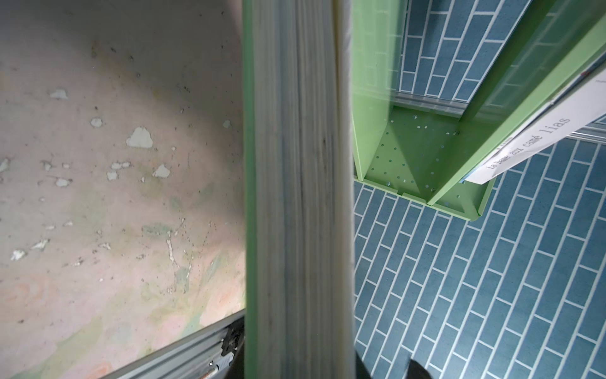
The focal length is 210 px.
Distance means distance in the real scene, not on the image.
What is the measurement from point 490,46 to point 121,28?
696mm

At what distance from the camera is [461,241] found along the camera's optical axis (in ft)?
2.128

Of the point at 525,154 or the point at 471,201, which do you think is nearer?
the point at 525,154

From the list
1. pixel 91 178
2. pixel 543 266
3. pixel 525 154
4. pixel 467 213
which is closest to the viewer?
pixel 91 178

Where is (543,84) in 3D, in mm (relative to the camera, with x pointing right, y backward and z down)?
(167, -143, -78)

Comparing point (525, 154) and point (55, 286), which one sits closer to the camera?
point (55, 286)

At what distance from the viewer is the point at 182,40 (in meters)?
0.190

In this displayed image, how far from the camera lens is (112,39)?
0.152 m

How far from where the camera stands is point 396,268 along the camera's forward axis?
706 millimetres

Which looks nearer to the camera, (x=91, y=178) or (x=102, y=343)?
(x=91, y=178)

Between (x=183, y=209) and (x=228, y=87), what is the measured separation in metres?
0.144

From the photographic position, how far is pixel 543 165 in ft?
1.976

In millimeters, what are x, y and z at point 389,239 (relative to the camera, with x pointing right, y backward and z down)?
(321, -726, 101)

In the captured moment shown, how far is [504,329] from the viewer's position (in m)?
0.585

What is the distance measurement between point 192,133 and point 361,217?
0.655 m

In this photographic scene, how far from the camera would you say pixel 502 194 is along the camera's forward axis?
62.6cm

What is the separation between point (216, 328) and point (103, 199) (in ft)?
1.053

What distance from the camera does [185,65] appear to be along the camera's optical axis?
7.84 inches

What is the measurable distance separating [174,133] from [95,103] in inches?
2.42

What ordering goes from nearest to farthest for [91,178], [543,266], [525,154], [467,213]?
[91,178], [525,154], [467,213], [543,266]

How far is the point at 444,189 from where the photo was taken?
0.352m

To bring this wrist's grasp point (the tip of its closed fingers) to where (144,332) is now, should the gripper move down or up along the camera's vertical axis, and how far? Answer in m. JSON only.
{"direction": "down", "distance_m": 0.094}

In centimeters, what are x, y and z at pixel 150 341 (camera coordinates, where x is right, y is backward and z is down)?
(-19.2, -27.8, 16.3)

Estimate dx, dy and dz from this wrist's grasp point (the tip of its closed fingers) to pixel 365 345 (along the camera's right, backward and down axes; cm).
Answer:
(23.8, -62.1, 38.4)

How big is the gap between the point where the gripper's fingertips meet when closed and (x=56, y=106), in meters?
0.199

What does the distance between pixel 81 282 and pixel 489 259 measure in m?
0.877

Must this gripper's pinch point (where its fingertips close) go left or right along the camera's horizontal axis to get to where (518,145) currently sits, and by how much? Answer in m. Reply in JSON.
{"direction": "right", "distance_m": 0.215}
